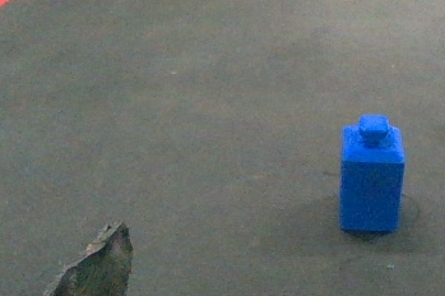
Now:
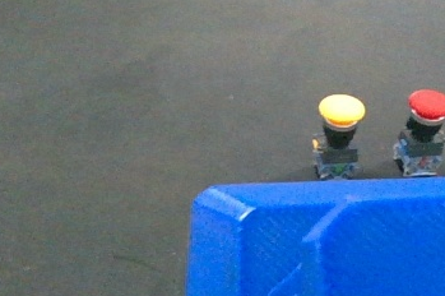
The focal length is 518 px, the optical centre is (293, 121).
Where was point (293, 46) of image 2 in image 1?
[438, 29]
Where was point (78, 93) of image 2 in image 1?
[260, 61]
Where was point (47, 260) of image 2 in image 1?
[270, 172]
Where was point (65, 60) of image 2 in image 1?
[242, 37]
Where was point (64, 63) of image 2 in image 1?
[241, 39]
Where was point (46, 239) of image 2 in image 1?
[265, 158]
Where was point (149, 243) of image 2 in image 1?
hidden
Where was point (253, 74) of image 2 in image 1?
[406, 49]
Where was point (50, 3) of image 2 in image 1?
out of view
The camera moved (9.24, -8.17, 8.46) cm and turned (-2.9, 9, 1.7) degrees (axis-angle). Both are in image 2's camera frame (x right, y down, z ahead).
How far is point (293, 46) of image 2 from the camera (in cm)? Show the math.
Same point in image 1: (438, 29)
Lens distortion: small
Corrected for the turn = (438, 29) rotated by (2.9, -9, -1.7) degrees = (351, 2)
Disparity in x = 351 - 293 = 58 px
Pixels from centre = 351 - 293 = 58 px
Depth = (focal length * move right - pixels from centre * move ahead) / disparity = (518 * 9.24 - 58 * 8.46) / 58 = (4786.32 - 490.68) / 58 = 4295.64 / 58 = 74.1 cm
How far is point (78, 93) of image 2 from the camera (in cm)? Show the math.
Same point in image 1: (260, 61)
Lens distortion: small
Corrected for the turn = (260, 61) rotated by (2.9, -9, -1.7) degrees = (174, 35)
Disparity in x = 174 - 78 = 96 px
Pixels from centre = 174 - 293 = -119 px
Depth = (focal length * move right - pixels from centre * move ahead) / disparity = (518 * 9.24 - (-119) * 8.46) / 96 = (4786.32 - (-1006.74)) / 96 = 5793.06 / 96 = 60.3 cm
